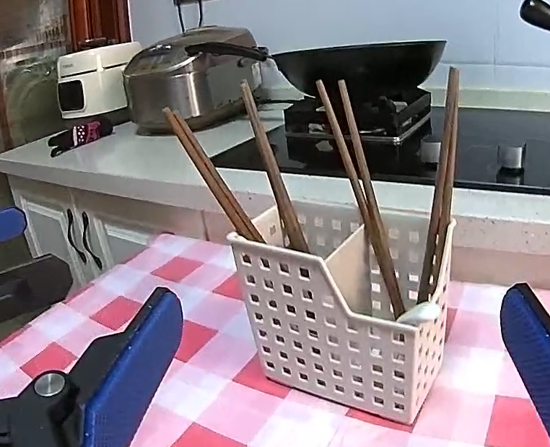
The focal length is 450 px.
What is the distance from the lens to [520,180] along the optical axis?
1.541ft

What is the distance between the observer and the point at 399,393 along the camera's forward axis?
30.2 centimetres

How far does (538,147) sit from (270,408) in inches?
20.45

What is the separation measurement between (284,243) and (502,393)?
0.228m

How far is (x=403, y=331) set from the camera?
10.67 inches

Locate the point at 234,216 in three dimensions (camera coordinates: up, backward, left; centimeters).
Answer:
(0.5, -32.6, 2.9)

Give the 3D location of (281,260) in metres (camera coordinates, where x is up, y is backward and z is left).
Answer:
(-0.025, -0.308, -0.004)

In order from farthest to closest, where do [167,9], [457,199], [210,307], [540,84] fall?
1. [167,9]
2. [540,84]
3. [210,307]
4. [457,199]

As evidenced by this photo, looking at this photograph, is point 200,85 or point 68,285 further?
point 200,85

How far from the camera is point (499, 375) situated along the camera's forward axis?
13.24 inches

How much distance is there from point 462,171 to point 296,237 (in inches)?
10.60

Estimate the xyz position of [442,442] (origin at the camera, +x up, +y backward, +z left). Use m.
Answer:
(-0.169, -0.290, -0.118)

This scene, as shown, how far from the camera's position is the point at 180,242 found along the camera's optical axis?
2.222 feet

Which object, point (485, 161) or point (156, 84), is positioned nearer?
point (485, 161)

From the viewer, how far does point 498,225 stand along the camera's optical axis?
409 mm

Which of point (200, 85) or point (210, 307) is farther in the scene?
point (200, 85)

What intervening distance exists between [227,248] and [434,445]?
0.420 metres

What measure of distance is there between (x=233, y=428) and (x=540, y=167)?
474 millimetres

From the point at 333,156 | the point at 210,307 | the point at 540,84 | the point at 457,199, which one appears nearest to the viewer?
the point at 457,199

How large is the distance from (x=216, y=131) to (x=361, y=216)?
0.633 meters

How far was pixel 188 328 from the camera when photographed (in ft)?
1.557

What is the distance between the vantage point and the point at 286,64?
705 mm

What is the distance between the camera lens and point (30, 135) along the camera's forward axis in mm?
1316
